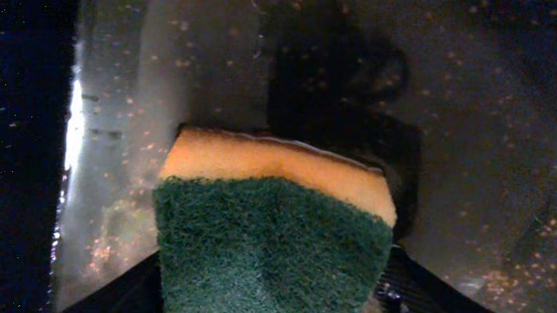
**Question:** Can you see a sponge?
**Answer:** Yes

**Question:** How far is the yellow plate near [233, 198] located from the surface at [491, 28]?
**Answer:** I can't tell, because I don't see any yellow plate.

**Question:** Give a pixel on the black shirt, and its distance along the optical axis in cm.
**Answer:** I can't tell, because I don't see any black shirt.

